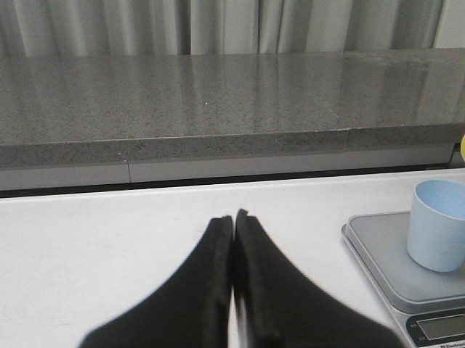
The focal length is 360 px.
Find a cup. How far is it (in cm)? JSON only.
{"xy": [437, 225], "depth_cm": 36.3}
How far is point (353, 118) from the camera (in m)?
0.642
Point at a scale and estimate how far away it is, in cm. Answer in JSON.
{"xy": [423, 299], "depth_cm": 36.9}
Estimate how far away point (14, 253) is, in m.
0.475
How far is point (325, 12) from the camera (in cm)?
114.7
